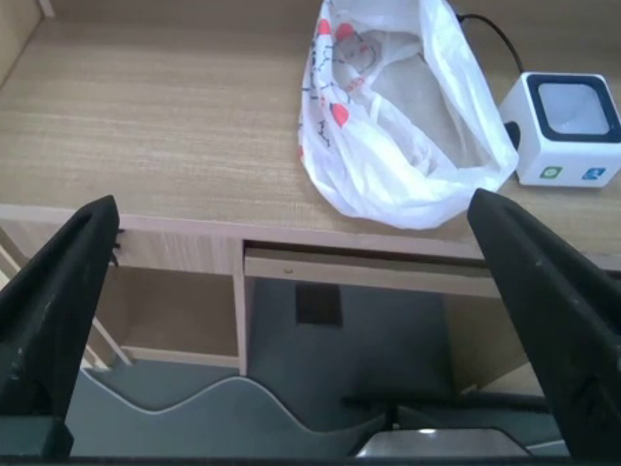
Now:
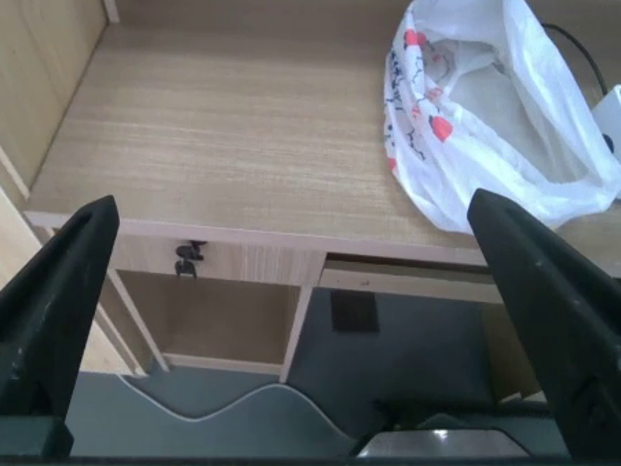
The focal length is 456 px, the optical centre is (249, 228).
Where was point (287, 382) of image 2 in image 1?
[247, 375]
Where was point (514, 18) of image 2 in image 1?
[426, 8]
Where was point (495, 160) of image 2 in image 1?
[387, 147]
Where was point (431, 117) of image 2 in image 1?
[331, 105]
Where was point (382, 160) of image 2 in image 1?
[294, 148]
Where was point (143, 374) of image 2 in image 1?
[105, 367]
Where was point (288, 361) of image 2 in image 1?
[242, 353]
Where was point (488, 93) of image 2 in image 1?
[410, 82]
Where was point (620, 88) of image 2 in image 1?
[526, 76]
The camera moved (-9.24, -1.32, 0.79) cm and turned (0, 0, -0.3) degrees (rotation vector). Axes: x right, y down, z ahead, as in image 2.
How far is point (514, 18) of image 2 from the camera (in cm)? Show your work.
In image 1: (426, 8)
Lens distortion: small
With the camera's turn undone = (426, 8) rotated by (0, 0, 0.3) degrees = (427, 9)
Parallax in x = 427 - 514 = -87 px
Pixels from centre = 427 - 249 = 178 px
Depth = (focal length × move right - pixels from centre × move ahead) / parallax = (456 × (-9.24) - 178 × 0.79) / (-87) = (-4213.44 - 140.62) / (-87) = -4354.06 / (-87) = 50.0 cm
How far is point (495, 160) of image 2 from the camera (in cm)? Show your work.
In image 1: (387, 147)
Lens distortion: small
With the camera's turn undone = (387, 147) rotated by (0, 0, 0.3) degrees = (387, 148)
Parallax in x = 387 - 495 = -108 px
Pixels from centre = 387 - 249 = 138 px
Depth = (focal length × move right - pixels from centre × move ahead) / parallax = (456 × (-9.24) - 138 × 0.79) / (-108) = (-4213.44 - 109.02) / (-108) = -4322.46 / (-108) = 40.0 cm
